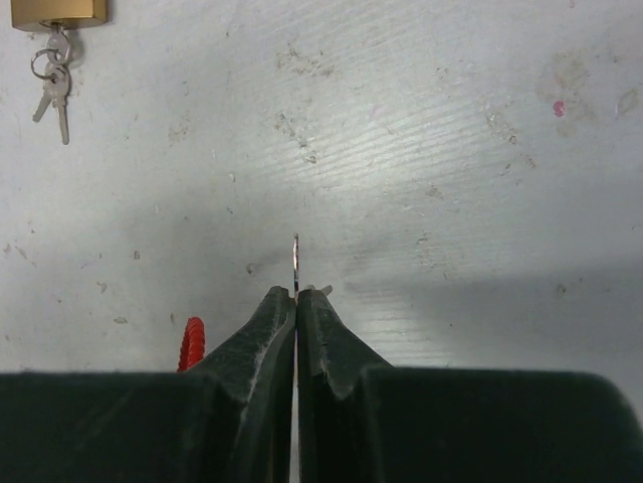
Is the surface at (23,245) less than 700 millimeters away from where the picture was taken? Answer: yes
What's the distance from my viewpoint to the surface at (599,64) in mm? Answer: about 153 millimeters
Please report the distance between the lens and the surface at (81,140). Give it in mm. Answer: about 254 millimeters
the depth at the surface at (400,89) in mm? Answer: about 180 millimeters
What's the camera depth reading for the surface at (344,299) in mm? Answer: about 202 millimeters
